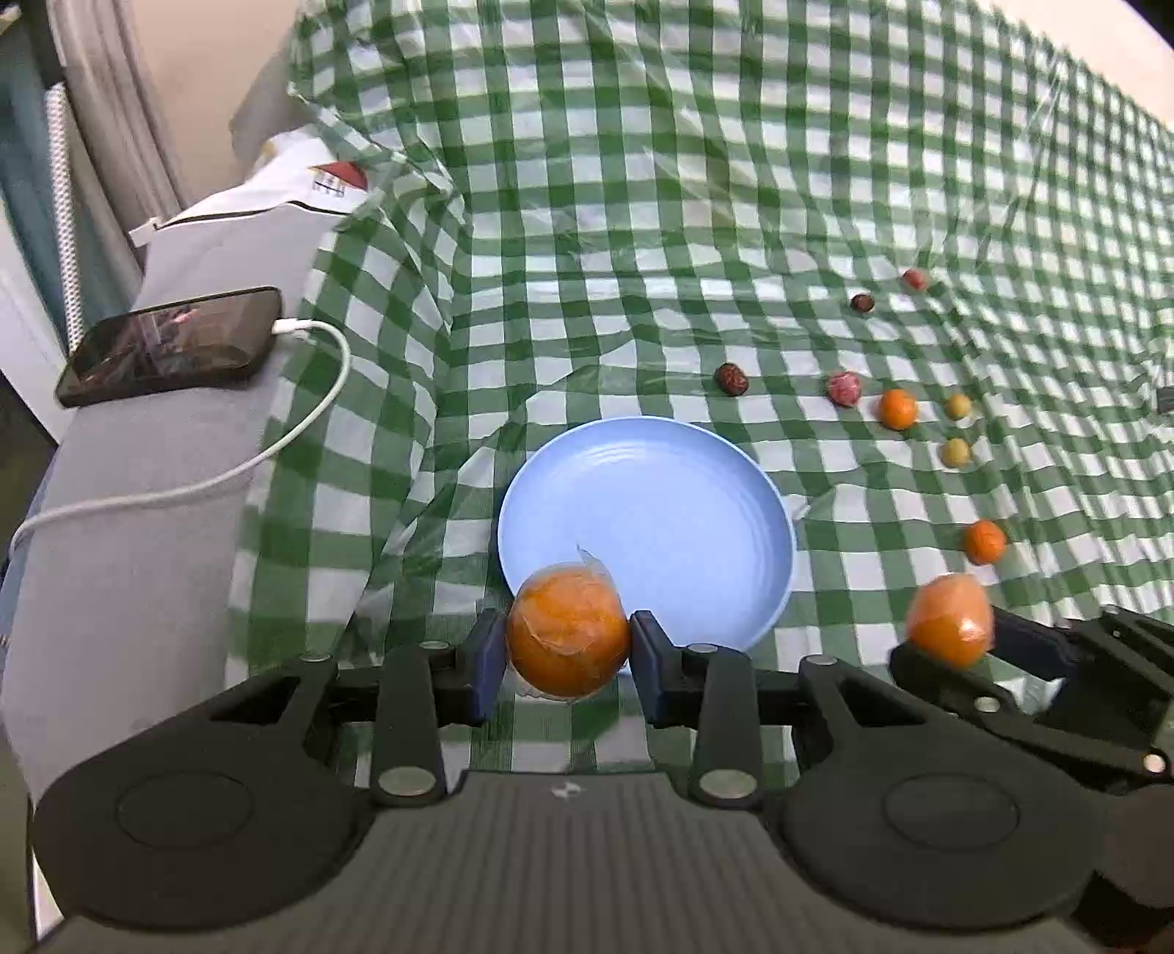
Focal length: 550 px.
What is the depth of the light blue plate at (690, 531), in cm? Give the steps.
Actual span ≈ 20.1 cm
Edge pixels: (513, 480), (792, 568)
Span in the image = √((792 − 513)² + (568 − 480)²) = 293 px
Depth = focal length × actual span / span in the image = 550 × 20.1 / 293 = 37.7 cm
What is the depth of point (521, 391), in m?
0.462
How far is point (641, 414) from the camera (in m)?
0.453
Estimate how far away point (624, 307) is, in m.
0.529
